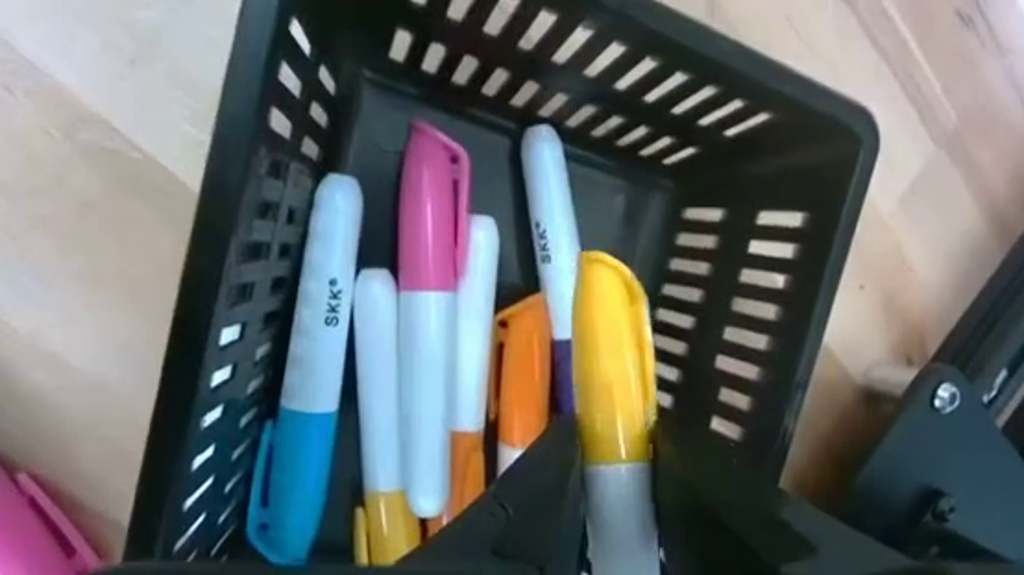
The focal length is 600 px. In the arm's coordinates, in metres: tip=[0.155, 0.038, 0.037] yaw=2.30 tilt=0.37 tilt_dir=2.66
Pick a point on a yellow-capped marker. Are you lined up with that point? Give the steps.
Yellow-capped marker: at (612, 324)
Spot straight below the gripper: (548, 376)
Gap right in the picture ≈ -0.003 m
Gap up in the picture ≈ 0.022 m
Picture right, in the arm's axes = (cos(yaw), sin(yaw)) = (cos(2.30), sin(2.30)) = (-0.666, 0.746)
Picture up, in the arm's axes = (-sin(yaw), cos(yaw)) = (-0.746, -0.666)
Move = gap right * picture right + gap up * picture up = -0.003 * (-0.666, 0.746) + 0.022 * (-0.746, -0.666) = (-0.014, -0.017) m
Target = tip + move = (0.155, 0.038) + (-0.014, -0.017) = (0.141, 0.021) m
Length of the move = sqrt((-0.014)^2 + (-0.017)^2) = 0.022 m
Lined up (within 0.02 m)? 0.022 >= 0.02, so no
